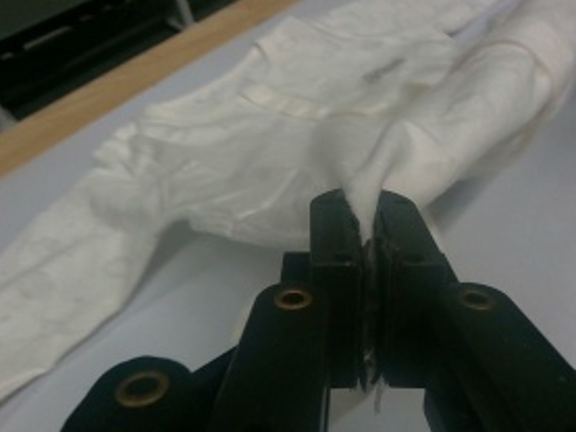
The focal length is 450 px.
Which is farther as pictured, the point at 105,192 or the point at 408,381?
the point at 105,192

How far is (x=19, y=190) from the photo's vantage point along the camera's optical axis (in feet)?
1.056

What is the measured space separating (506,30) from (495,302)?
0.151 metres

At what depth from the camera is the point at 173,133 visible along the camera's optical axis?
1.073 feet

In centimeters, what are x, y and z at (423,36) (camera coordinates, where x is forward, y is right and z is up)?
(36.2, 11.1, 14.7)

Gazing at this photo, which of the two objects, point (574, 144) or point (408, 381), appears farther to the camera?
point (574, 144)

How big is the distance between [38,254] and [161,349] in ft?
0.358

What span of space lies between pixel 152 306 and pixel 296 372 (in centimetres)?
19.4

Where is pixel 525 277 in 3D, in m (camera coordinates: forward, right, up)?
(0.210, 0.114, -0.030)

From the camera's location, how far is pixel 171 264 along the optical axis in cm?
25.3

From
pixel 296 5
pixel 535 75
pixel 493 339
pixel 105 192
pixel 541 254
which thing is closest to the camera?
pixel 493 339

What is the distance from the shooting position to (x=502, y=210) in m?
0.238

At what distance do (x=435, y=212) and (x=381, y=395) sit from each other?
105mm

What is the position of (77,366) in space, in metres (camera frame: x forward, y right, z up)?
(0.223, -0.101, -0.073)

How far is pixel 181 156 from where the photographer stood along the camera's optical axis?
31.0 centimetres

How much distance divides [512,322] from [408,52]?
320 mm

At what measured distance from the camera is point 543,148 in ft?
0.855

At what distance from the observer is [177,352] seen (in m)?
0.218

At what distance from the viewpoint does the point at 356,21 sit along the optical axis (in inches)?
15.55

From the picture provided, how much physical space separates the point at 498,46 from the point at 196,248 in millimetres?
180

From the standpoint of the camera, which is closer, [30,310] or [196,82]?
[30,310]

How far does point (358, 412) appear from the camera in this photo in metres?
0.182

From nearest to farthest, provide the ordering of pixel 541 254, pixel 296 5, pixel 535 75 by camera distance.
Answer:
pixel 535 75, pixel 541 254, pixel 296 5
